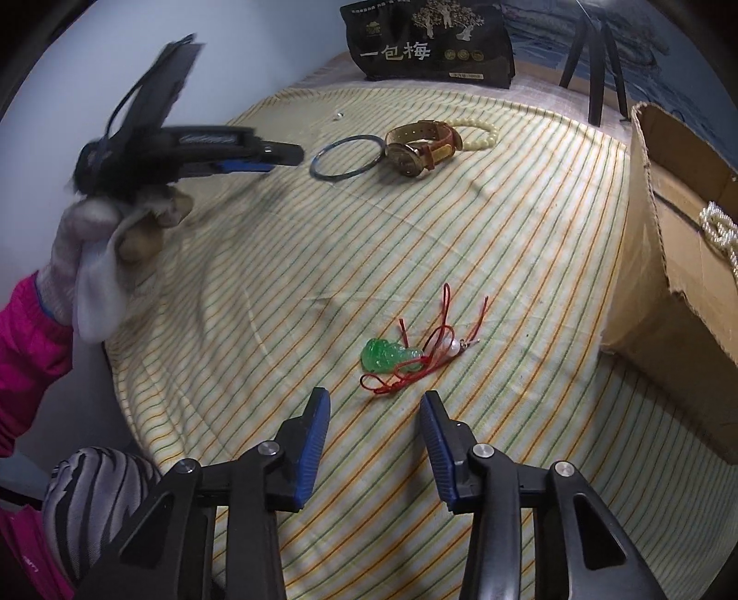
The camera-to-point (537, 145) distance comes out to 175 millimeters.
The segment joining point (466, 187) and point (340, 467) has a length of 186 millimeters.
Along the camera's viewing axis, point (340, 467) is 121 millimeters out.
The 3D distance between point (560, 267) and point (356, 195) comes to 147 millimeters.
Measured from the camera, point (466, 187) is 171 millimeters away.
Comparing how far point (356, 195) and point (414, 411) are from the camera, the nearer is point (414, 411).
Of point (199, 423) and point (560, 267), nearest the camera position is point (560, 267).
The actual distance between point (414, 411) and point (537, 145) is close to 231 millimeters.
